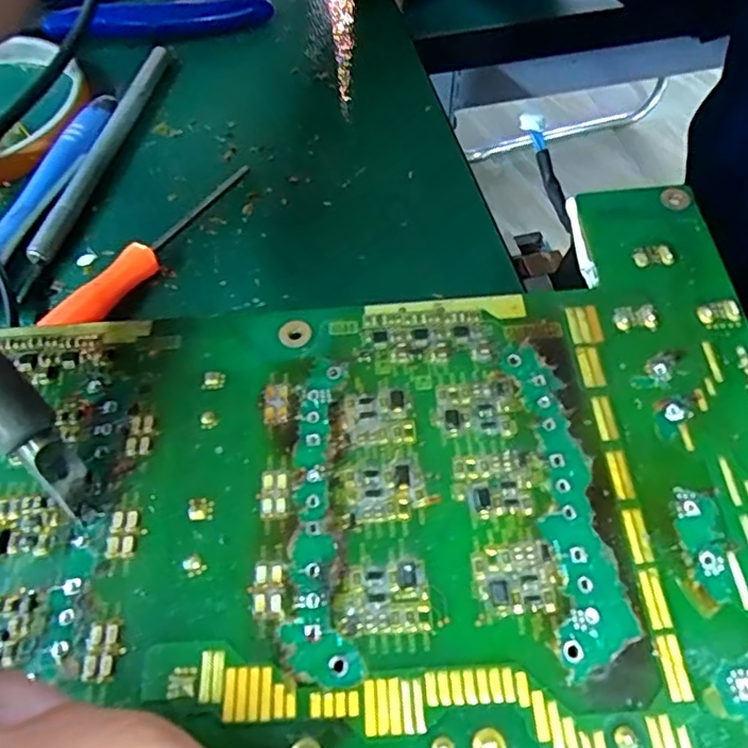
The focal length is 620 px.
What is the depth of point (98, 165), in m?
0.224
